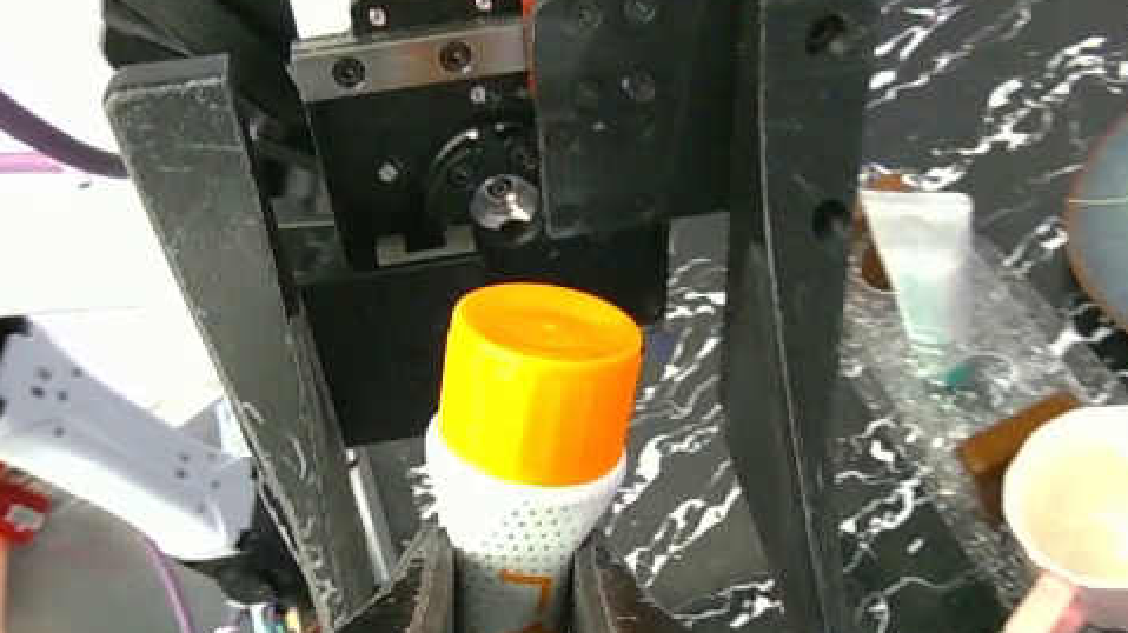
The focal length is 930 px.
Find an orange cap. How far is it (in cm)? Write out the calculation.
Position in the image: (540, 358)
Endpoints: (445, 369), (631, 400)
Apparent size = √((631 − 445)² + (400 − 369)²) = 189 px
Actual size ≈ 2.5 cm
Distance = focal length × actual size ÷ apparent size = 930 × 2.5 ÷ 189 = 12.3 cm
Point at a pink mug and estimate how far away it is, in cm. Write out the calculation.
Position in the image: (1122, 500)
Endpoints: (1118, 628), (1122, 404)
Apparent size = √((1122 − 1118)² + (628 − 404)²) = 224 px
Actual size ≈ 10.1 cm
Distance = focal length × actual size ÷ apparent size = 930 × 10.1 ÷ 224 = 41.9 cm
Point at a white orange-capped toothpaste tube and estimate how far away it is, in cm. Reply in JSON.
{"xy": [526, 448], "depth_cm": 12.2}
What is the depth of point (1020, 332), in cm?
49.1
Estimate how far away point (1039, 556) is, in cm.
39.0
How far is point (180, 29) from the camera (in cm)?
21.8
